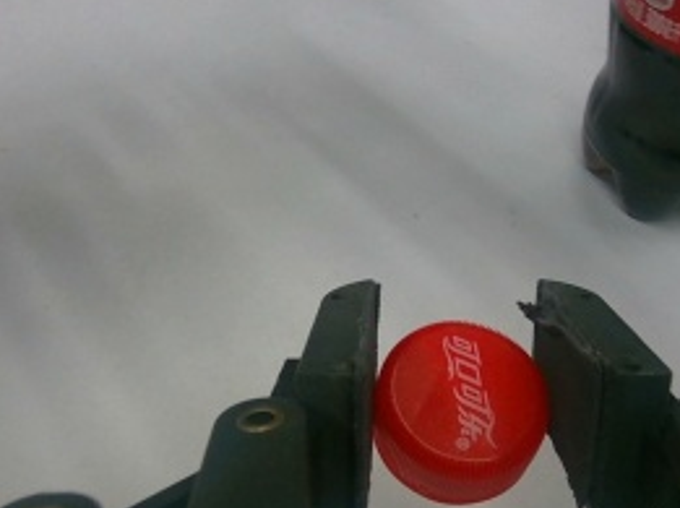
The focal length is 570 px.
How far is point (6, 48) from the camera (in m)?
0.295
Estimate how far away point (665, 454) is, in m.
0.071
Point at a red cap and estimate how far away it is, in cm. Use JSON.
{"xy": [459, 412], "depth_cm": 8.4}
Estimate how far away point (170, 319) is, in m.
0.196
